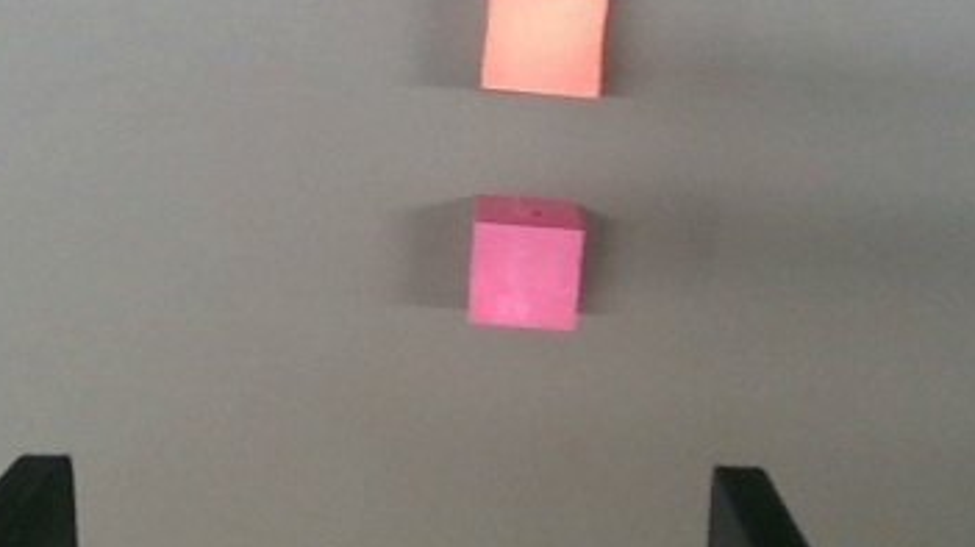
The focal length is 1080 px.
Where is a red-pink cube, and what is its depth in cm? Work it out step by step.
Location: (523, 234)
Edges: (474, 259), (579, 267)
Size in the image = √((579 - 474)² + (267 - 259)²) = 105 px
Real size ≈ 5.8 cm
Depth = focal length × real size / size in the image = 1080 × 5.8 / 105 = 59.7 cm
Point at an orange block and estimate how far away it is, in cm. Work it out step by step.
Location: (548, 26)
Edges: (488, 33), (601, 42)
Size in the image = √((601 - 488)² + (42 - 33)²) = 113 px
Real size ≈ 6.1 cm
Depth = focal length × real size / size in the image = 1080 × 6.1 / 113 = 58.3 cm
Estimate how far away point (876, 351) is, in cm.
66.5
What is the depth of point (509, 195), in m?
0.651
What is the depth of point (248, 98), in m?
0.642
